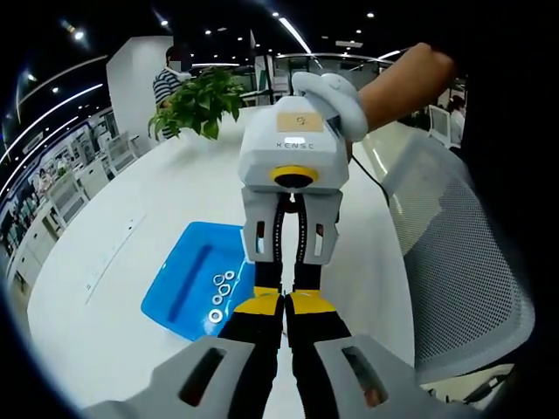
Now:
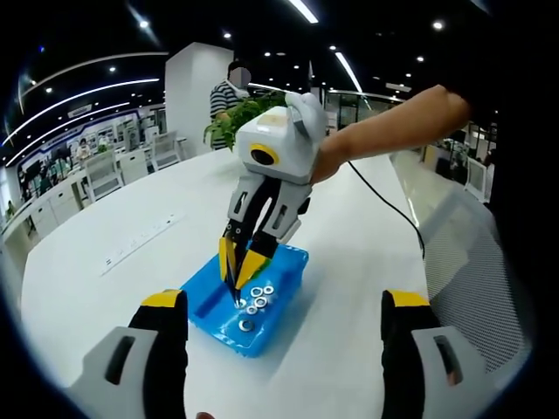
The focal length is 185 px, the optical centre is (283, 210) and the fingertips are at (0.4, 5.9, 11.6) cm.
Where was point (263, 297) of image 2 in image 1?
[226, 284]
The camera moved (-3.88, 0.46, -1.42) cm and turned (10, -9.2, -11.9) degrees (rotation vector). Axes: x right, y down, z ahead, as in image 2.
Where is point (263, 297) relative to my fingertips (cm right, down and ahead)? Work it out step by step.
In image 1: (226, 284)
Lens distortion: too large to triangulate
Depth: about 24.7 cm
Right of the camera: about -3.0 cm
Down from the camera: about 12.6 cm
From the fingertips = (right, down, depth) - fingertips = (-3.0, 12.6, 24.7) - (0.4, 5.9, 11.6) = (-3.4, 6.7, 13.1) cm
If I closed now, would that point be between the fingertips? no
